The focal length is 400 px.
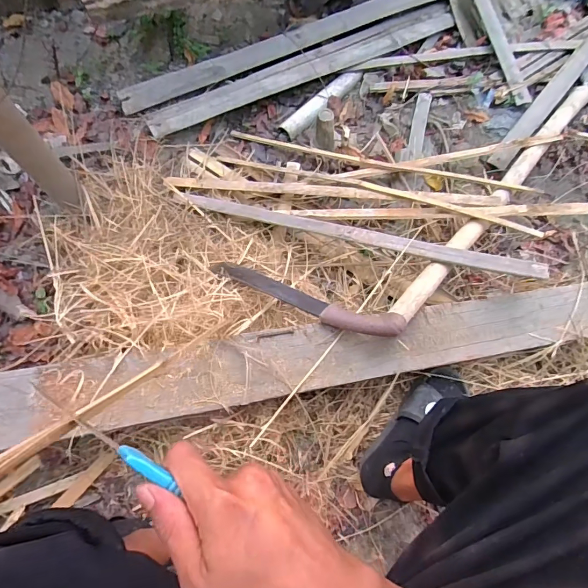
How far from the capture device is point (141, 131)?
0.976 m

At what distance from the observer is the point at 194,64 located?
1045 millimetres

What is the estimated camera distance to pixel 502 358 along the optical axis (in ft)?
2.275

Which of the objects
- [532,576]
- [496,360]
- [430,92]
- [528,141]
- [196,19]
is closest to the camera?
[532,576]

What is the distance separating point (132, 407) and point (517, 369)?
2.144 ft

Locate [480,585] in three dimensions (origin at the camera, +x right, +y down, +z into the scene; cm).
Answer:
(16.8, 26.2, 34.6)

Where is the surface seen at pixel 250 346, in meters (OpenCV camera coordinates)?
(-0.069, 0.084, 0.635)

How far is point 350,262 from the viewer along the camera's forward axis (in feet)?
2.732

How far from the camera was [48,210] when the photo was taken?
0.898 meters

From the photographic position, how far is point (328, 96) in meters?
1.035

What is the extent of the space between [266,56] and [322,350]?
0.808 meters

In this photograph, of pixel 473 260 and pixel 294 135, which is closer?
pixel 473 260

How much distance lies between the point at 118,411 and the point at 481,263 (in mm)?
628

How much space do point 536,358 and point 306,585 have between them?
0.664 metres

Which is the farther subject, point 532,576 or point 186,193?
point 186,193

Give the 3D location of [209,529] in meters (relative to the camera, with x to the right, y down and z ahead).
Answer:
(-0.043, 0.121, 0.203)

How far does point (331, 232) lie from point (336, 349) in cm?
24.9

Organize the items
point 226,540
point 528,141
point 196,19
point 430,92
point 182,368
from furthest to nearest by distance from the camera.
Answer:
point 196,19
point 430,92
point 528,141
point 182,368
point 226,540

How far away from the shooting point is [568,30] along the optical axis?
1.099 meters

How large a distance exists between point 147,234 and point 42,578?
61.7 centimetres

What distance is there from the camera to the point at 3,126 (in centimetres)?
64.8

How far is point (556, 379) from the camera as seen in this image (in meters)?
0.710
